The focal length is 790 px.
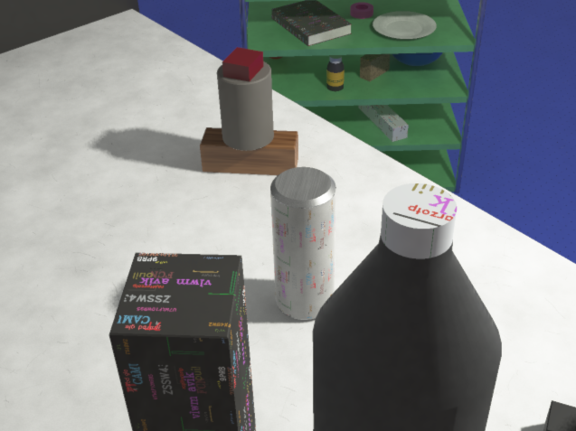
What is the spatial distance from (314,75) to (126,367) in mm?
1702

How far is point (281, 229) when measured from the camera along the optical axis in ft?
2.084

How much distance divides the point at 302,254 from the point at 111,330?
0.243 meters

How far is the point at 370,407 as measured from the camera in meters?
0.340

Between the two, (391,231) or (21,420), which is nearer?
(391,231)

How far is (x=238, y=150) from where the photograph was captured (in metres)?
0.850

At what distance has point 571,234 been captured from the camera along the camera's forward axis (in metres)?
2.010

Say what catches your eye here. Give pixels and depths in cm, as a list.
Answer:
- can (303, 240): 63.3 cm
- block (251, 160): 85.6 cm
- cylinder (246, 110): 80.7 cm

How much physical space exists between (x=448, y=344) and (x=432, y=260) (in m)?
0.039

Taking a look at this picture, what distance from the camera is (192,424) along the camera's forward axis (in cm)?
47.1

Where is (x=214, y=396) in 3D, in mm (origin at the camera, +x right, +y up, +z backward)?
(-42, -104, -453)

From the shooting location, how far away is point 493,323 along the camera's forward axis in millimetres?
364

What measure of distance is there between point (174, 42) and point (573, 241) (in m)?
1.275

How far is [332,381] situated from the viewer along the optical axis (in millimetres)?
350

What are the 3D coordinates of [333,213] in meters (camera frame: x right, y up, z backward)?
(0.037, 0.001, -0.635)

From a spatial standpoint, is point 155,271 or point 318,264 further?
point 318,264

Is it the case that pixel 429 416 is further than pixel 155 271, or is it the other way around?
pixel 155 271

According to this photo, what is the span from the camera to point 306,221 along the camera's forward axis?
621 mm
